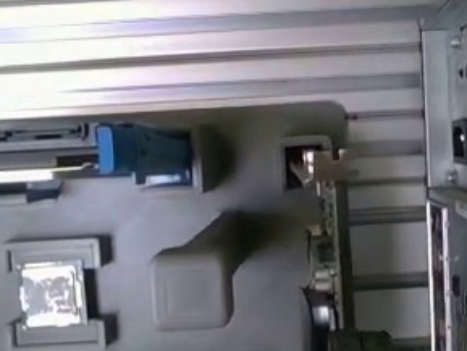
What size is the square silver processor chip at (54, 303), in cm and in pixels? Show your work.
Real span ≈ 3.7 cm
Opposite edges: (54, 262), (54, 327)
Span in pixels = 327 - 262 = 65 px
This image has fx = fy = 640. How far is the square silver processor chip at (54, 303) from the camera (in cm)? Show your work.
Depth = focal length × real span / span in pixels = 640 × 3.7 / 65 = 36.4 cm
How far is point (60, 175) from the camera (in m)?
0.23
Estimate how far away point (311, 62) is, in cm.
37.6
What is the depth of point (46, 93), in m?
0.38
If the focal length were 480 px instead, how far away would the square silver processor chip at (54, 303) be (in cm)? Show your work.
Depth = focal length × real span / span in pixels = 480 × 3.7 / 65 = 27.3 cm
